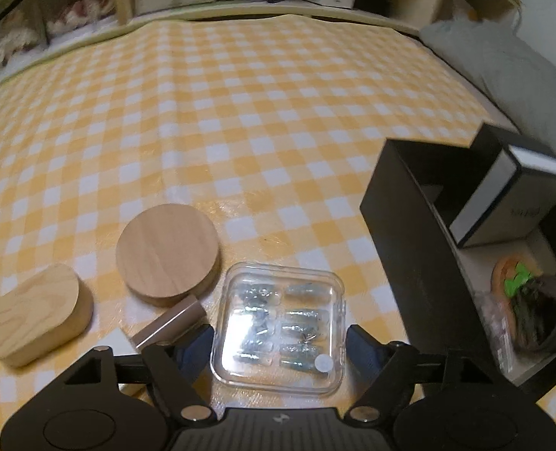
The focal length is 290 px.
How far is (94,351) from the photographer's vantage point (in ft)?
0.26

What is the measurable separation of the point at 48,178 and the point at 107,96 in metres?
0.13

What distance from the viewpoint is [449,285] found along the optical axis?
12.2cm

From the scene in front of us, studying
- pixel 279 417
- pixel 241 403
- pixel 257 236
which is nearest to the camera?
pixel 279 417

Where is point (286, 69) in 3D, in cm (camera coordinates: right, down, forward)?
(1.1, -20.8, 33.6)

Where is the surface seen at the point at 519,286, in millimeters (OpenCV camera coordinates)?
(192, 41, 162)

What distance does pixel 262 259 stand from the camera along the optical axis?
7.45 inches

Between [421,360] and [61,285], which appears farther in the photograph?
[61,285]

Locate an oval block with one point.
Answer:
(35, 315)

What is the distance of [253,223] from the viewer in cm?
20.5

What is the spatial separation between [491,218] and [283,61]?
0.32m

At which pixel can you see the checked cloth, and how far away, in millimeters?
(243, 118), 270 millimeters

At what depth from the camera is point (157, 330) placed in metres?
0.14

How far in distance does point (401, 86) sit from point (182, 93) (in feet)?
0.97

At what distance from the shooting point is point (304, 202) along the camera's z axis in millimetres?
220

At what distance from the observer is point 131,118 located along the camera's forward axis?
256 mm

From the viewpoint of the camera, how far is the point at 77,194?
7.92 inches

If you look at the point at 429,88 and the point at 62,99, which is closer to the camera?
the point at 62,99

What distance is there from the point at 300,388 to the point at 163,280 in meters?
0.10

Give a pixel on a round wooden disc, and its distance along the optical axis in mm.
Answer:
[168,254], 167 mm
